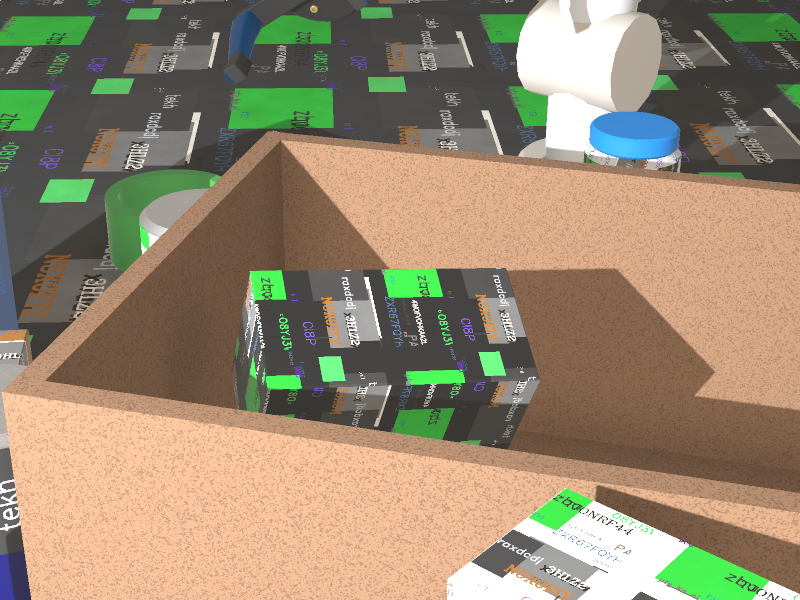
[request] Camera-to-box at (387, 351) range?
[reply] Approx. 604 millimeters.
[request] How far off is the point at (625, 310) from whoever took this picture?
[reply] Approx. 751 millimeters.
[request] which one is more distant the point at (683, 191) or the point at (274, 76)
[reply] The point at (274, 76).
[request] Please report the distance between the lens and the point at (599, 79).
[reply] Approx. 1039 millimeters.
[request] What's the camera's distance to the point at (524, 134)?
[reply] Approx. 1267 millimeters.
[request] Distance from camera to the point at (726, 486): does it exceed 190 millimeters?
[reply] Yes.
[request] Find the distance between the point at (640, 124) and the camera.
[reply] Approx. 967 millimeters.
